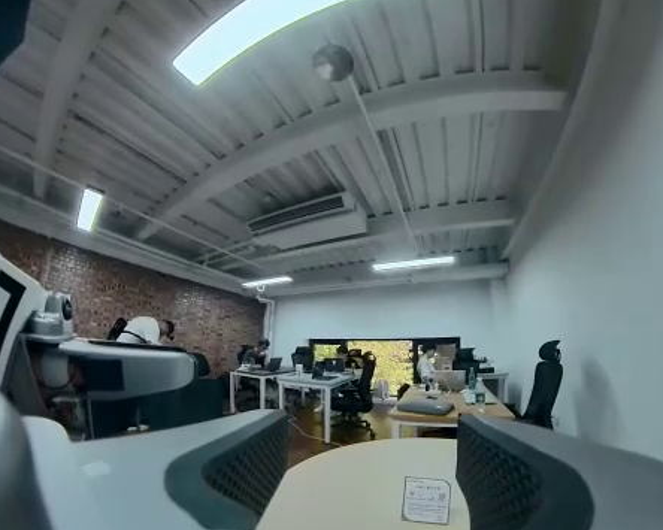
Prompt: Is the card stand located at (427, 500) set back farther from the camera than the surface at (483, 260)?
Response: No.

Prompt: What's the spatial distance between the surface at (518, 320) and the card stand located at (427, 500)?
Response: 10 feet.

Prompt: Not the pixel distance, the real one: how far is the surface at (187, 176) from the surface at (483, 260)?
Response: 15 feet.

